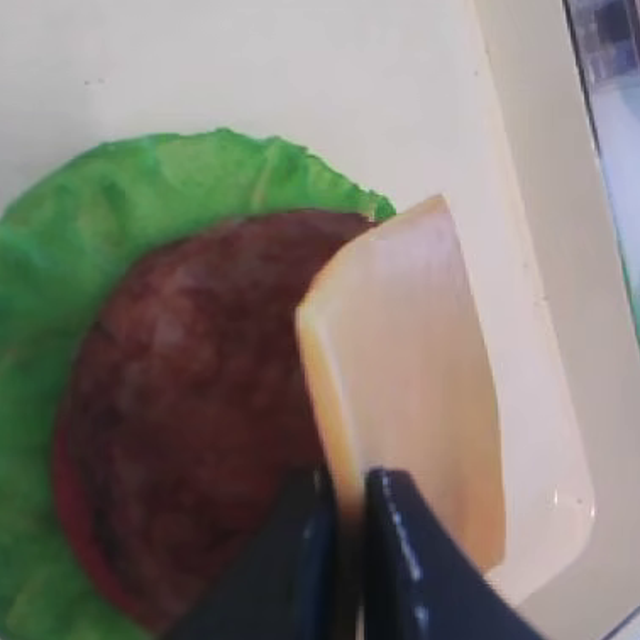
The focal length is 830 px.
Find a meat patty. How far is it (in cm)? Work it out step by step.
Location: (185, 415)
Opposite edges: (153, 628), (234, 221)
Apparent size = sqrt((234 - 153)^2 + (628 - 221)^2) = 415 px
True size: about 8.2 cm
Depth = focal length * true size / apparent size = 830 * 8.2 / 415 = 16.4 cm
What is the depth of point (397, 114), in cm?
22.9
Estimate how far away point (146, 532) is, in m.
0.156
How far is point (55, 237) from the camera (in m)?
0.161
